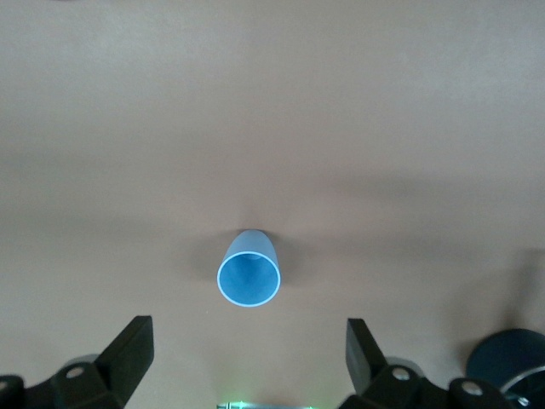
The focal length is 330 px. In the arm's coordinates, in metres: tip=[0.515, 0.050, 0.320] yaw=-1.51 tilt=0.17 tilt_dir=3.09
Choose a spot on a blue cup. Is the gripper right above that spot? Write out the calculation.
Blue cup: at (249, 272)
Spot straight below the gripper: (268, 183)
Gap right in the image ≈ -0.031 m
Gap up in the image ≈ -0.129 m
Image right, in the arm's axes = (cos(yaw), sin(yaw)) = (cos(-1.51), sin(-1.51)) = (0.061, -0.998)
Image up, in the arm's axes = (-sin(yaw), cos(yaw)) = (0.998, 0.061)
Move = gap right × image right + gap up × image up = -0.031 × (0.061, -0.998) + (-0.129) × (0.998, 0.061) = (-0.131, 0.023) m
Target = tip + move = (0.515, 0.050) + (-0.131, 0.023) = (0.384, 0.073) m
Length of the move = √((-0.131)² + 0.023²) = 0.133 m
Lined up (within 0.02 m)? 0.133 ≥ 0.02, so no
